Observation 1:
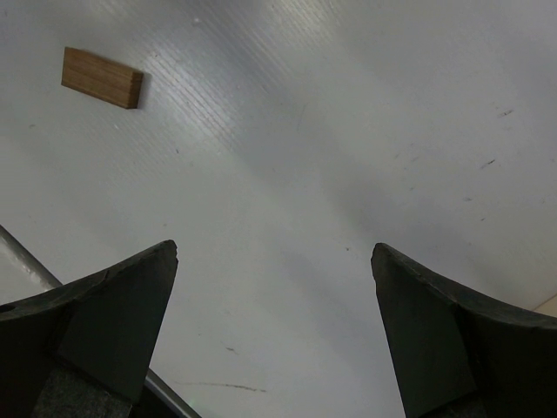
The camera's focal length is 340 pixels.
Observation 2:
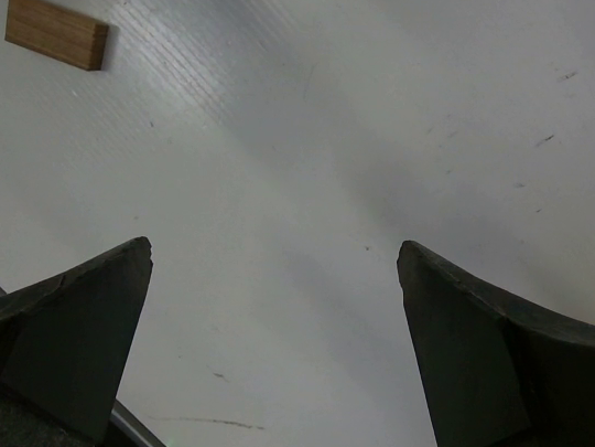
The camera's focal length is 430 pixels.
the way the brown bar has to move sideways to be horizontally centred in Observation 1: right.
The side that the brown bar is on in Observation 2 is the left.
